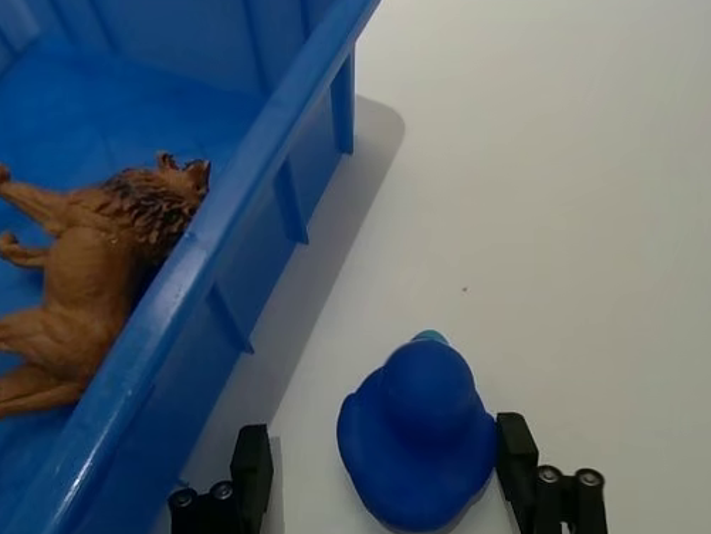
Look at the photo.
How far away does the blue duck sit from the point where this was shot? A rough figure will do.

147 mm.

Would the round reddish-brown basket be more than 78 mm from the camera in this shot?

I don't see any round reddish-brown basket in this image.

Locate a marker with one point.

I'd need a view that shows the marker, and this one doesn't.

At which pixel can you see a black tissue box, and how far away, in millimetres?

There isn't a black tissue box in this view.

